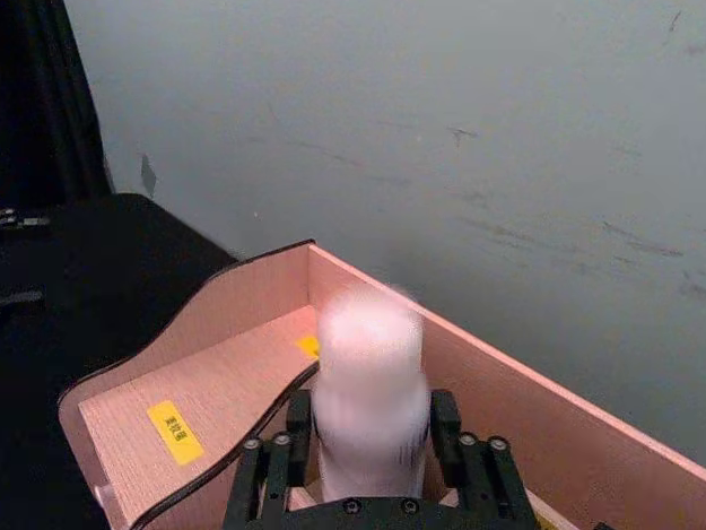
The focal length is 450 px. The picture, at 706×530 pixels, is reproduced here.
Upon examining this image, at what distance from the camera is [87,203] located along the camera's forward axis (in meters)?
0.77

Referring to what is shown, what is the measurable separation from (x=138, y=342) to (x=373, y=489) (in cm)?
37.3

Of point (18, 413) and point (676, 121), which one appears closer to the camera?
point (676, 121)

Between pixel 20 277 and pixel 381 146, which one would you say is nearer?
pixel 381 146

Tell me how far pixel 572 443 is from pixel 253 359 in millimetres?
196

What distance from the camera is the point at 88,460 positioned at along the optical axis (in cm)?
27.9

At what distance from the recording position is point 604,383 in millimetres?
284

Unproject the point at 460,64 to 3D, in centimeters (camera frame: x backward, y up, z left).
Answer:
(-28.4, 12.8, -6.9)

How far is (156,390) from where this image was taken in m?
0.27

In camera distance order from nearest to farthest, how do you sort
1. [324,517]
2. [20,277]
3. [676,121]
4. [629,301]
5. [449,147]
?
[324,517]
[676,121]
[629,301]
[449,147]
[20,277]

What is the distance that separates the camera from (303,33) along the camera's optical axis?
1.237 ft

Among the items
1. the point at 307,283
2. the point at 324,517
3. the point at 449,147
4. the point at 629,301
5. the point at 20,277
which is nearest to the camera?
the point at 324,517

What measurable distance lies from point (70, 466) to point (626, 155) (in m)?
0.42

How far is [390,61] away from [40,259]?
54.5cm

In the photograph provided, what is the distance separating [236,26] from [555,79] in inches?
13.03

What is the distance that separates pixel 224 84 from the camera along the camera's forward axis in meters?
0.49

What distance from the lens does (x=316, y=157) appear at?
0.42m

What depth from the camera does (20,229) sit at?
35.0cm

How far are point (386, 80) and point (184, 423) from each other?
0.884ft

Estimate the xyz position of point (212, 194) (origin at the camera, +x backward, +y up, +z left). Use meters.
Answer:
(-0.607, 0.096, 0.192)

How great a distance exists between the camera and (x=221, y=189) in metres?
0.58

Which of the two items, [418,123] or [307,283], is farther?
[307,283]

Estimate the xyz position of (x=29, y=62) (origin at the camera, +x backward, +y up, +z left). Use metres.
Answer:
(-0.777, 0.357, 0.570)
